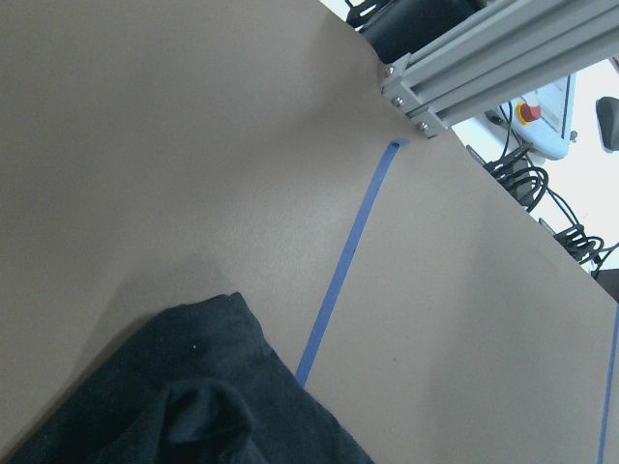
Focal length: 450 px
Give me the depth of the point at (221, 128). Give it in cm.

29.2

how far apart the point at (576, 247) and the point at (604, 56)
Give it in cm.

42.0

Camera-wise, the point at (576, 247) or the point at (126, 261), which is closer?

point at (126, 261)

